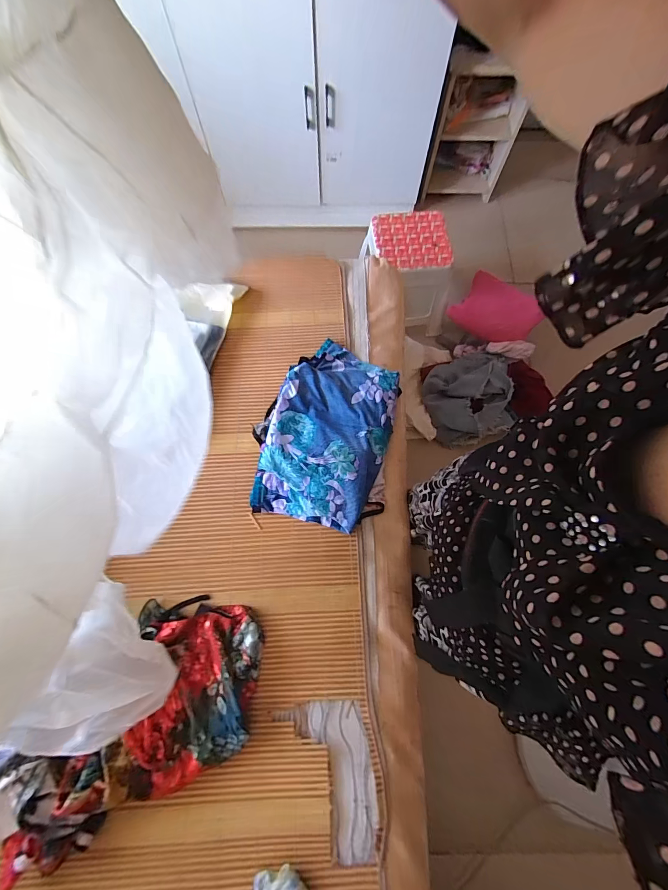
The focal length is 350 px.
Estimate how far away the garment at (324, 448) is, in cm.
70.4
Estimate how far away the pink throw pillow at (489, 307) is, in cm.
127.2
